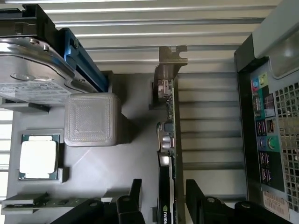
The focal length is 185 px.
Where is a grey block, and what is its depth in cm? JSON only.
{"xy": [91, 119], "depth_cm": 9.5}
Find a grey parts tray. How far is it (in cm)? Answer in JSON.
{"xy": [116, 172], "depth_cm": 22.8}
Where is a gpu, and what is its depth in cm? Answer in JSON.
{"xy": [169, 135], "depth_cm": 16.1}
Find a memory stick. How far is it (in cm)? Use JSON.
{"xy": [42, 202], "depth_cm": 20.9}
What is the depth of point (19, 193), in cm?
22.3
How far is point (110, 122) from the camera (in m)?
0.095
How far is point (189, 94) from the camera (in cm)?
24.7
